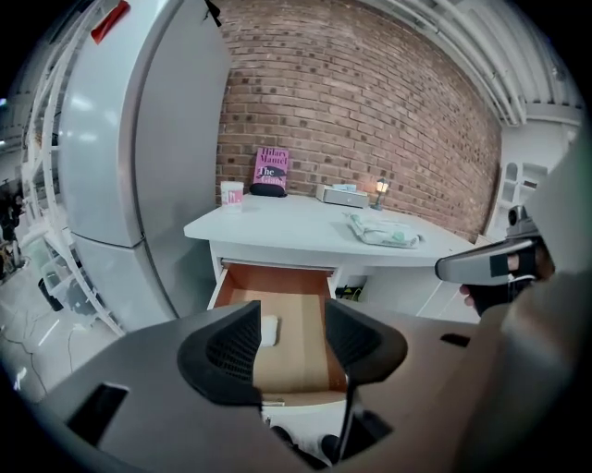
- the surface at [326, 136] observed depth: 67.0 centimeters
- dist the surface at [359, 190] to the surface at [205, 297]: 107.0 centimeters
- range to the surface at [375, 118]: 63.0 centimeters
- camera depth of the surface at [318, 343]: 31.6 centimeters
